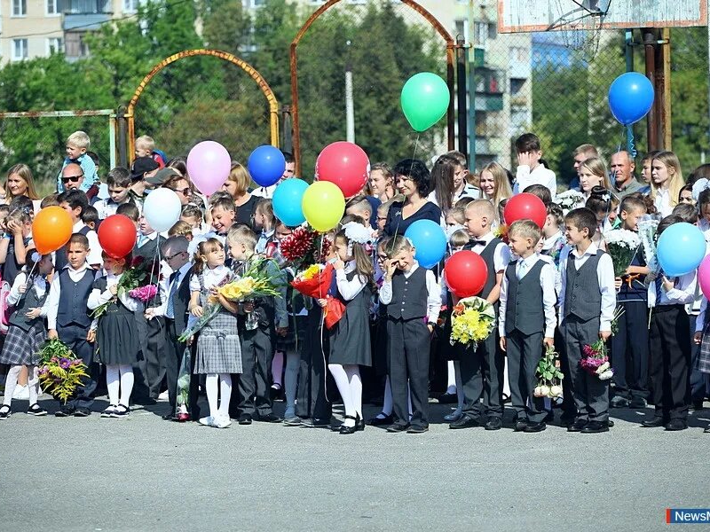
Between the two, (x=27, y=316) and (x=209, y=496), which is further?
(x=27, y=316)

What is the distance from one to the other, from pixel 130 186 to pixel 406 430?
19.9 ft

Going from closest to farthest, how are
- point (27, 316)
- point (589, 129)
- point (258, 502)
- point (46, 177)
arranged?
point (258, 502) < point (27, 316) < point (46, 177) < point (589, 129)

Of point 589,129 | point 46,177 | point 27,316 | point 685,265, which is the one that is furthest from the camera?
point 589,129

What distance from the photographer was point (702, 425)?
702 inches

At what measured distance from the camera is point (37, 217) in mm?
19424

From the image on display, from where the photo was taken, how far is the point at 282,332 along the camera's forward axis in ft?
63.9

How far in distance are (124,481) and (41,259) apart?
5.83 meters

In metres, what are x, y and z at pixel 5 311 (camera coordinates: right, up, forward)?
(-3.16, -0.41, 20.95)

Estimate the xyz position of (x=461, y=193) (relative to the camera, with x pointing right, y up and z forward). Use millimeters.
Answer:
(1020, 690, 22096)

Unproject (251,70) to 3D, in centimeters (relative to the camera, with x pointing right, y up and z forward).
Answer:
(-118, 224, 2651)

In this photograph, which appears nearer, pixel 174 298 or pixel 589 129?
pixel 174 298

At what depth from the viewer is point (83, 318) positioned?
1989 cm

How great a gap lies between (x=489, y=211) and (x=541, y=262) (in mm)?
1040

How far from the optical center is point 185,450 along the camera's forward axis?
16.7m

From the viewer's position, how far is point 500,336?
59.4 ft

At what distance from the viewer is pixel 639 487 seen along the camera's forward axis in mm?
13784

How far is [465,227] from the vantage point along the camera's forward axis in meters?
19.3

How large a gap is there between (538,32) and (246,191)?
17.7 feet

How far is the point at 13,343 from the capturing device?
65.7ft

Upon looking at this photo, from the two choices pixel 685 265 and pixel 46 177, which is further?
pixel 46 177

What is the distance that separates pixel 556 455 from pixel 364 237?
9.80 ft

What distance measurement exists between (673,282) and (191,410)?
4.33m
